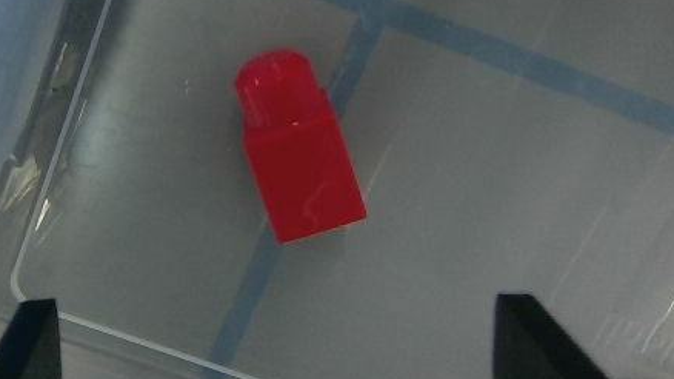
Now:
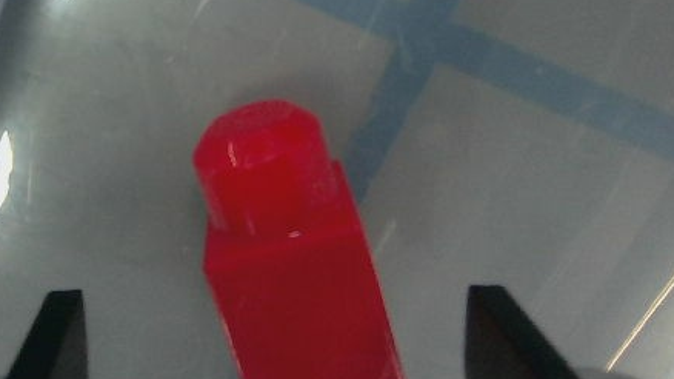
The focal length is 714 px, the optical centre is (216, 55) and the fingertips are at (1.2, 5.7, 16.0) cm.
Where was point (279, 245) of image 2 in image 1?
[285, 129]
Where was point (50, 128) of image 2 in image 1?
[141, 76]
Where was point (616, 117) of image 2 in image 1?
[498, 55]
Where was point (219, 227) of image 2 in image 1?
[250, 124]
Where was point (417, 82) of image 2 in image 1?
[372, 38]
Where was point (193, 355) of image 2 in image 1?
[235, 221]
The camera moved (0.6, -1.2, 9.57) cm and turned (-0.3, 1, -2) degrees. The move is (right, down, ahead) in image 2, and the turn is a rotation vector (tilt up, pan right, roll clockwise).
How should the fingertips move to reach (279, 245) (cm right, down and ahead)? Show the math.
Match in image 1: (285, 129)
Lens distortion: small
Corrected for the turn = (285, 129) rotated by (0.3, -1, 2) degrees = (270, 127)
Disparity in y = 127 - 245 = -118 px
Pixels from centre = 127 - 55 = 72 px
Depth = (focal length · move down - pixels from centre · move ahead) / disparity = (714 · (-1.2) - 72 · 9.57) / (-118) = (-856.8 - 689.04) / (-118) = -1545.84 / (-118) = 13.1 cm
Right of the camera = (x - centre x) · depth / focal length = (279 - 216) · 13.1 / 714 = 1.2 cm
Down from the camera = (y - centre y) · depth / focal length = (245 - 55) · 13.1 / 714 = 3.5 cm
From the fingertips = (right, down, depth) - fingertips = (1.2, 3.5, 13.1) - (1.2, 5.7, 16.0) = (0.0, -2.2, -2.9) cm
Would closing now pinch that exact spot? no
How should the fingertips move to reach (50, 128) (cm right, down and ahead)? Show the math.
Match in image 1: (141, 76)
Lens distortion: small
Corrected for the turn = (141, 76) rotated by (0.3, -1, 2) degrees = (128, 69)
Disparity in x = 128 - 50 = 78 px
Pixels from centre = 128 - 216 = -88 px
Depth = (focal length · move right - pixels from centre · move ahead) / disparity = (714 · 0.6 - (-88) · 9.57) / 78 = (428.4 - (-842.16)) / 78 = 1270.56 / 78 = 16.3 cm
Right of the camera = (x - centre x) · depth / focal length = (50 - 216) · 16.3 / 714 = -3.8 cm
Down from the camera = (y - centre y) · depth / focal length = (128 - 55) · 16.3 / 714 = 1.7 cm
From the fingertips = (right, down, depth) - fingertips = (-3.8, 1.7, 16.3) - (1.2, 5.7, 16.0) = (-5.0, -4.0, 0.3) cm
Would closing now pinch that exact spot? no
